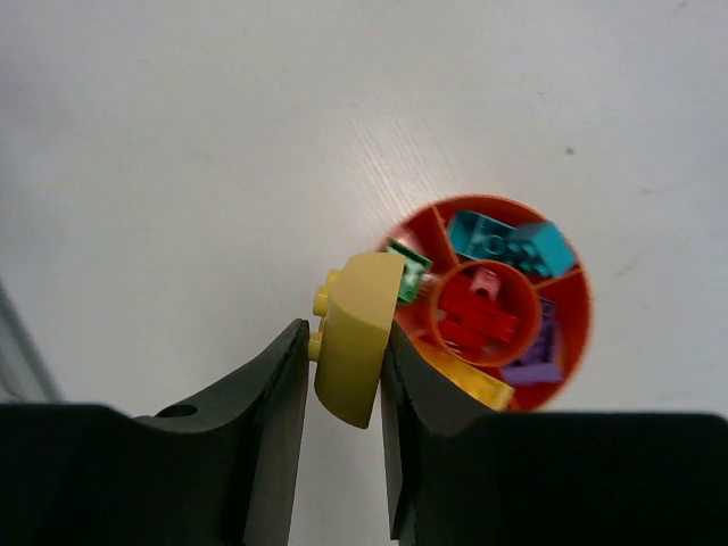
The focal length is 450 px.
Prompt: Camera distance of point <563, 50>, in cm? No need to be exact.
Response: 39 cm

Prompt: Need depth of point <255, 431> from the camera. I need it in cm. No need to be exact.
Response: 7 cm

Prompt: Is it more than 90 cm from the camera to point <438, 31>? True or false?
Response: false

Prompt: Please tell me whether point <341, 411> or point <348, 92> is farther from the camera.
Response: point <348, 92>

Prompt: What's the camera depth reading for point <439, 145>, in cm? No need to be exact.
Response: 38 cm

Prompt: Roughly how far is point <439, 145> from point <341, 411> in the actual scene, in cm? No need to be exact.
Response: 31 cm

